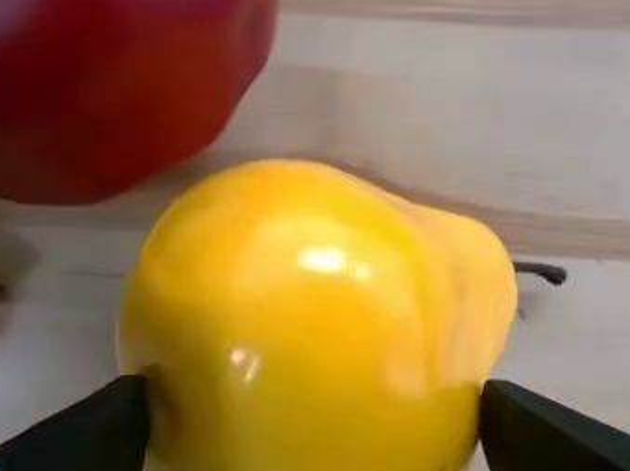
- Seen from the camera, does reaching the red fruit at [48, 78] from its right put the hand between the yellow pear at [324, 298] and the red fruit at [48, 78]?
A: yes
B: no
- A: yes
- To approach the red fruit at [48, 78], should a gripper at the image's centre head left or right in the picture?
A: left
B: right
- A: left
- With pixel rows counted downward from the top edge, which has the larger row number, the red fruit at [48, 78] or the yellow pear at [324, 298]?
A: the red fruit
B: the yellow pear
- B: the yellow pear
